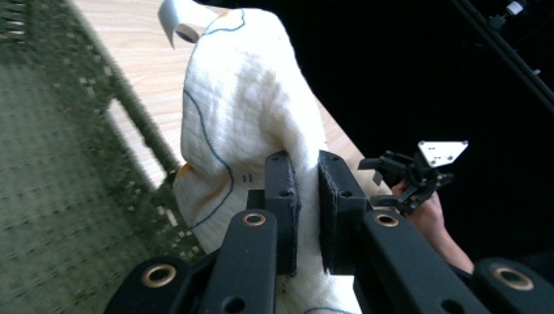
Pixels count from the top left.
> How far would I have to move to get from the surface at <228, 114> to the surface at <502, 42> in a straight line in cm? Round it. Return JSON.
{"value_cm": 124}
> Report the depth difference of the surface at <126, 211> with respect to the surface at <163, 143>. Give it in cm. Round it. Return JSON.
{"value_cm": 7}
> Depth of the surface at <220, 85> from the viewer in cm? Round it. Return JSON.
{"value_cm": 12}
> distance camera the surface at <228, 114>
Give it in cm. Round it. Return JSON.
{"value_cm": 13}
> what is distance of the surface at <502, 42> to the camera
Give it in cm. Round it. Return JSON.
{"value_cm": 98}
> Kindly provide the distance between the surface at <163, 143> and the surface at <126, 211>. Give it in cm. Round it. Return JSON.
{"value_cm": 11}
